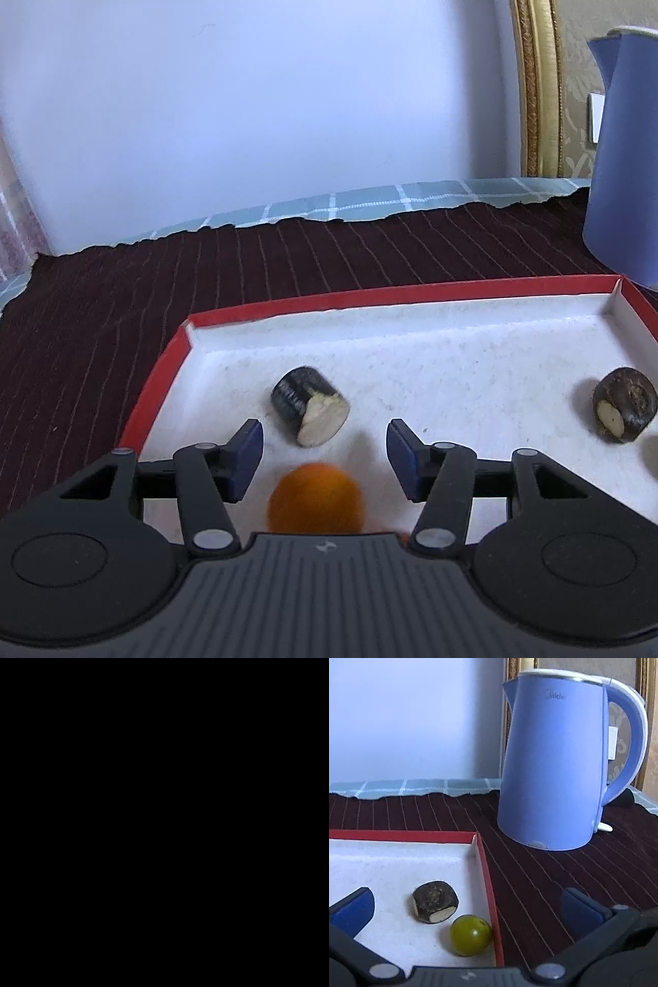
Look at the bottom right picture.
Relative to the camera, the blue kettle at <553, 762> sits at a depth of 34.1 centimetres.
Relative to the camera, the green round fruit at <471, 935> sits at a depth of 20.0 centimetres.
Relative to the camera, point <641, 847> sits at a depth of 38.7 centimetres.
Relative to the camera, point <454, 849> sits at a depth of 32.9 centimetres.
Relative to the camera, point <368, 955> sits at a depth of 6.0 centimetres.
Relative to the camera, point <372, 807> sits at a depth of 45.2 centimetres.
